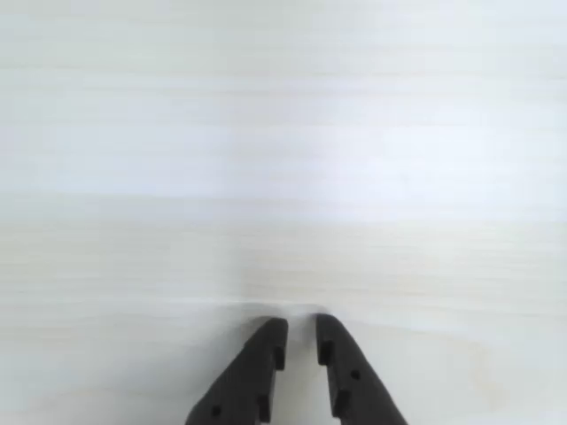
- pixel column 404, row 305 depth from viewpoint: 127 millimeters
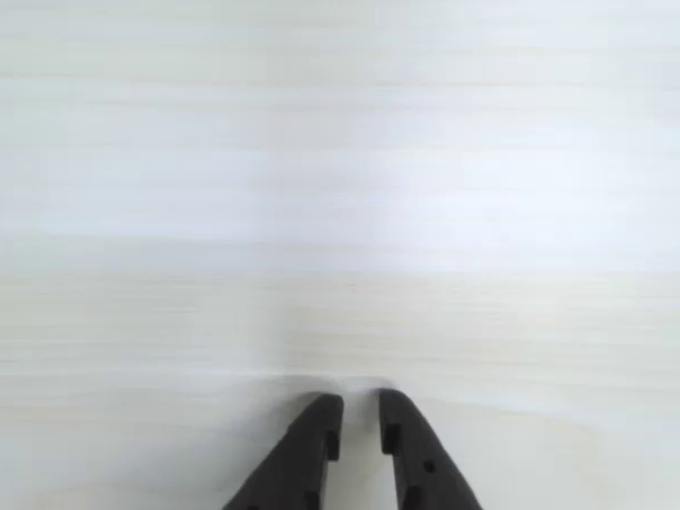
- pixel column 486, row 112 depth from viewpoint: 126 millimeters
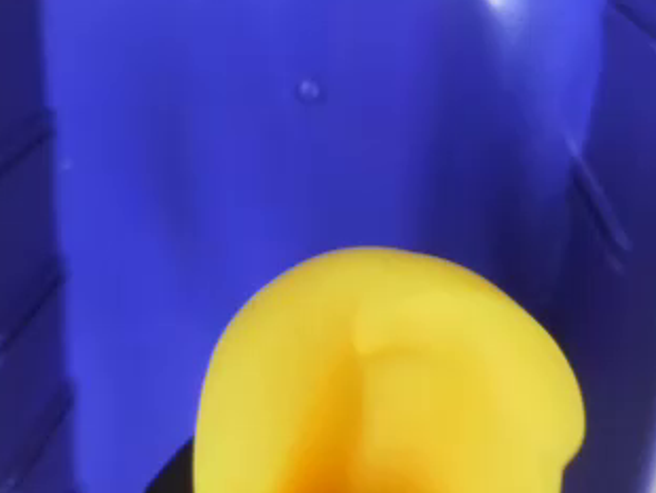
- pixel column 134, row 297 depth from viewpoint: 170 millimeters
